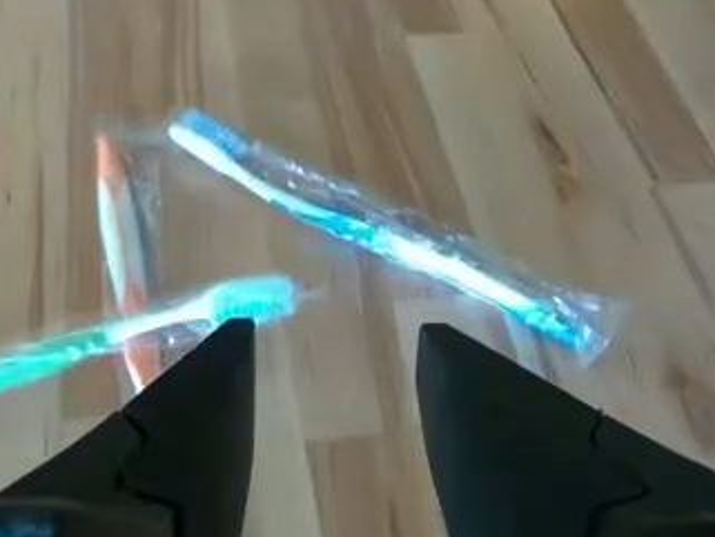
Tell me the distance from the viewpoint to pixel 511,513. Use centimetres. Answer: 7.8 cm.
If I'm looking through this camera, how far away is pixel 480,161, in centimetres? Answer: 33.5 cm.
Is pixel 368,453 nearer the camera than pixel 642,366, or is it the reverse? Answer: Pixel 368,453.
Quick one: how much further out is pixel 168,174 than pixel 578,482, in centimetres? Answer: 23.4 cm.
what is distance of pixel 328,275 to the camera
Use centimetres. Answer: 29.1 cm.
